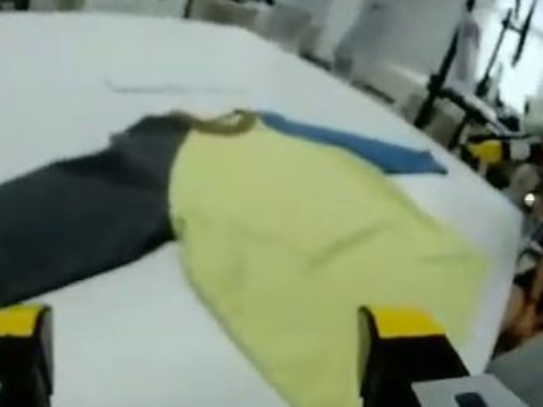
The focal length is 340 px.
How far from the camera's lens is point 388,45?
4144 millimetres

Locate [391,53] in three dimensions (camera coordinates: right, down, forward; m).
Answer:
(1.728, -1.957, 4.150)

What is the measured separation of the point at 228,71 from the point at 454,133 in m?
1.801

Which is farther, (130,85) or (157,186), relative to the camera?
(130,85)

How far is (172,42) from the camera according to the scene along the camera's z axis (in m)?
0.748

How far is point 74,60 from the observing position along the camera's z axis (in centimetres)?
48.1

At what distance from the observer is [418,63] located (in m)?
3.963

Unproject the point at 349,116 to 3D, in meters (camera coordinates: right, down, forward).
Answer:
(0.174, -0.183, 0.709)

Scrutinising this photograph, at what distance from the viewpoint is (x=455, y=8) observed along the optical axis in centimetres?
346.7

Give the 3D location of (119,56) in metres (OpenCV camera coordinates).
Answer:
(-0.281, -0.277, 0.553)

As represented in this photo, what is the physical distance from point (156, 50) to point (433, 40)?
4318 mm

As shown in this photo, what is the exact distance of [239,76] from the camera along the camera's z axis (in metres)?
0.676

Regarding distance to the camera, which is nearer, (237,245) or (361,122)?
(237,245)

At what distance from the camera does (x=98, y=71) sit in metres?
0.473

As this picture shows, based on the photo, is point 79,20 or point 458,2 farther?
point 458,2

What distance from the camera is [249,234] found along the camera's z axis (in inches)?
11.62

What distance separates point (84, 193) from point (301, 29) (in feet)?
9.019

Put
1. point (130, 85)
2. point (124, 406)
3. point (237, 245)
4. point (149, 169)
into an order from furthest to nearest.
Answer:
point (130, 85) → point (149, 169) → point (237, 245) → point (124, 406)

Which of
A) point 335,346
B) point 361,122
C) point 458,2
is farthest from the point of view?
point 458,2

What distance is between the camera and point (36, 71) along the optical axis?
40.4 cm

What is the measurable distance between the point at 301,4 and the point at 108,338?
470.4 cm

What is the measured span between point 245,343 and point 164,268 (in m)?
0.081

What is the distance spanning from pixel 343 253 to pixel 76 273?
23.7 cm
